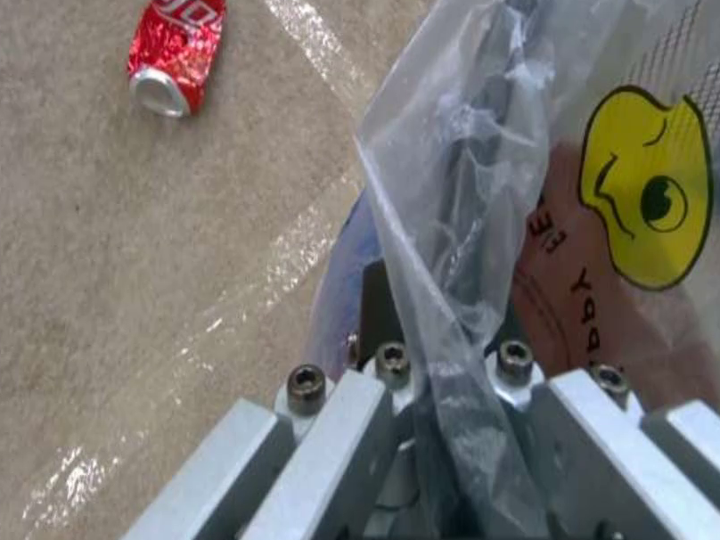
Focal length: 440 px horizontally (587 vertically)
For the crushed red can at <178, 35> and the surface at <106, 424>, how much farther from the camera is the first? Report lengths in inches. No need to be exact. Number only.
3
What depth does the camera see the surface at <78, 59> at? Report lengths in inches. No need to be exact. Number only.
18
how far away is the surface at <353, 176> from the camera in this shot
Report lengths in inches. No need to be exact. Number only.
18
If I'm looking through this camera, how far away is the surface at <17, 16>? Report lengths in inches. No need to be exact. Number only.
18
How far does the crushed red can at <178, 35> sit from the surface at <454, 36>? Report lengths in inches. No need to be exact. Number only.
17
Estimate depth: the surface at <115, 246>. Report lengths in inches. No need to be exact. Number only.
16
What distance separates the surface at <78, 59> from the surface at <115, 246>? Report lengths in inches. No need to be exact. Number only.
7
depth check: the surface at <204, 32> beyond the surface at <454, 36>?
yes
